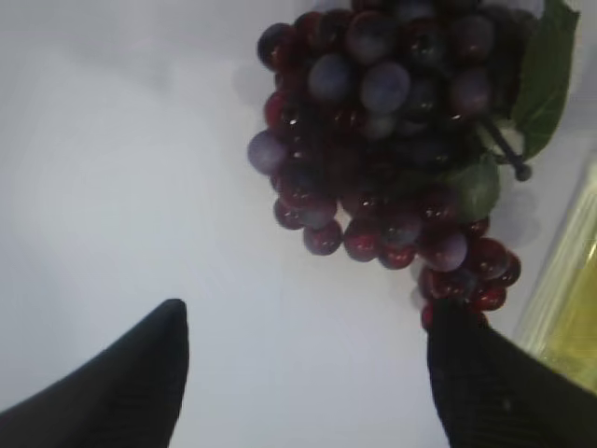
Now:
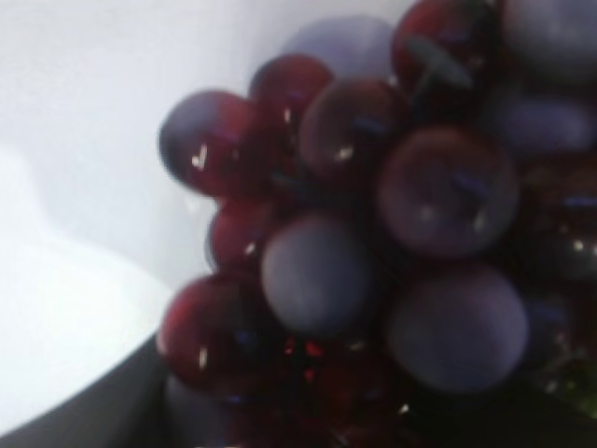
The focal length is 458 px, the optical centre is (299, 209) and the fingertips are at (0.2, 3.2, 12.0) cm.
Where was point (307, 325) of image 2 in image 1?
[325, 95]
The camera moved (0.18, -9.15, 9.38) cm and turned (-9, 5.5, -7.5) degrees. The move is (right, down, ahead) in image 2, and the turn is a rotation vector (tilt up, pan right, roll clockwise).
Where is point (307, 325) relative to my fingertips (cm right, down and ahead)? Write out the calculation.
In image 1: (325, 95)
Lens distortion: small
With the camera's turn undone = (325, 95) rotated by (9, -5.5, 7.5) degrees = (302, 17)
Parallax in y = 17 - 325 = -308 px
Pixels from centre = 17 - 209 = -192 px
Depth = (focal length × move down - pixels from centre × move ahead) / parallax = (458 × (-9.15) - (-192) × 9.38) / (-308) = (-4190.7 - (-1800.96)) / (-308) = -2389.74 / (-308) = 7.8 cm
Right of the camera = (x - centre x) × depth / focal length = (307 - 299) × 7.8 / 458 = 0.1 cm
Down from the camera = (y - centre y) × depth / focal length = (325 - 209) × 7.8 / 458 = 2.0 cm
From the fingertips = (right, down, depth) - fingertips = (0.1, 2.0, 7.8) - (0.2, 3.2, 12.0) = (-0.1, -1.2, -4.2) cm
Between the fingers? no
